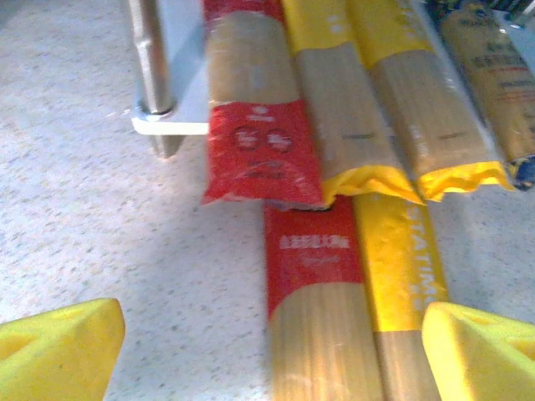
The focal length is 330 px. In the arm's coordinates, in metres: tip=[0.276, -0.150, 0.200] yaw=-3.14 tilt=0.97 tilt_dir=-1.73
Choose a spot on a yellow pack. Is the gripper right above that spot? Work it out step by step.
Yellow pack: at (396, 238)
Spot straight below the gripper: (219, 349)
Offset right in the image ≈ 0.153 m
Offset up in the image ≈ 0.096 m
Image right, in the arm's axes = (cos(yaw), sin(yaw)) = (cos(-3.14), sin(-3.14)) = (-1.000, -0.002)
Image up, in the arm's axes = (-sin(yaw), cos(yaw)) = (0.002, -1.000)
Move = offset right × image right + offset up × image up = 0.153 × (-1.000, -0.002) + 0.096 × (0.002, -1.000) = (-0.153, -0.096) m
Goal = tip + move = (0.276, -0.150) + (-0.153, -0.096) = (0.123, -0.246) m
Distance to move = √((-0.153)² + (-0.096)²) = 0.181 m
Lined up (within 0.02 m)? 0.181 ≥ 0.02, so no
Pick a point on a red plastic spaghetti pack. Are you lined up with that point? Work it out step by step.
Red plastic spaghetti pack: at (261, 146)
Spot straight below the gripper: (219, 349)
Offset right in the image ≈ 0.012 m
Offset up in the image ≈ 0.129 m
Image right, in the arm's axes = (cos(yaw), sin(yaw)) = (cos(-3.14), sin(-3.14)) = (-1.000, -0.002)
Image up, in the arm's axes = (-sin(yaw), cos(yaw)) = (0.002, -1.000)
Move = offset right × image right + offset up × image up = 0.012 × (-1.000, -0.002) + 0.129 × (0.002, -1.000) = (-0.012, -0.129) m
Goal = tip + move = (0.276, -0.150) + (-0.012, -0.129) = (0.264, -0.279) m
Distance to move = √((-0.012)² + (-0.129)²) = 0.130 m
Lined up (within 0.02 m)? 0.130 ≥ 0.02, so no
